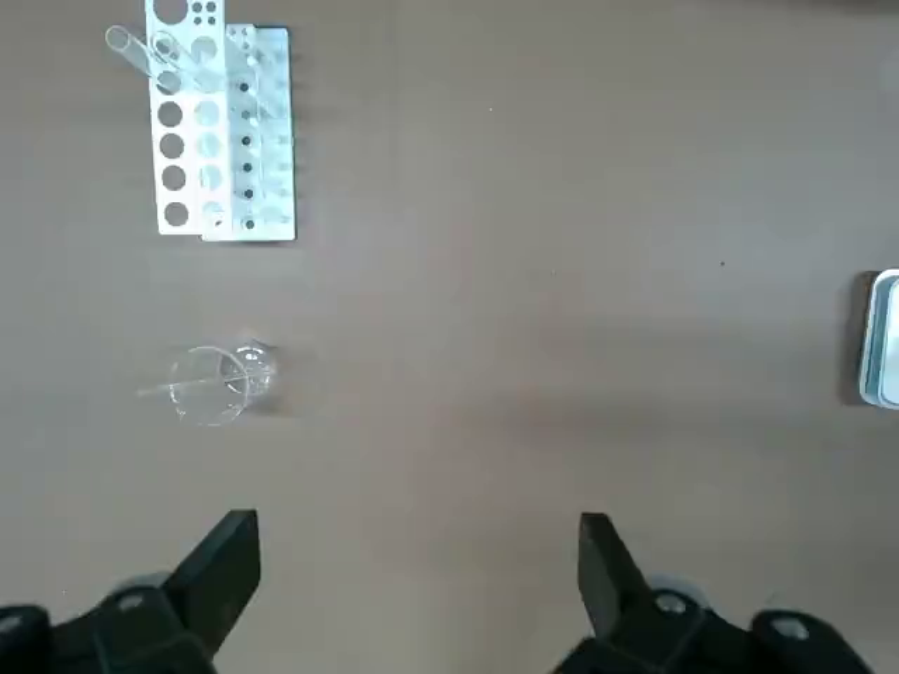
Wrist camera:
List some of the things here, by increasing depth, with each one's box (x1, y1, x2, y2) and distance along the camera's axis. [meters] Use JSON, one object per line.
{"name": "clear test tube", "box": [105, 25, 178, 93], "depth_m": 0.436}
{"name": "clear test tube", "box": [150, 31, 225, 93], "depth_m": 0.476}
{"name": "white test tube rack", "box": [105, 0, 296, 242], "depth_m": 0.489}
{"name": "clear plastic container", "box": [138, 341, 277, 427], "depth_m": 0.616}

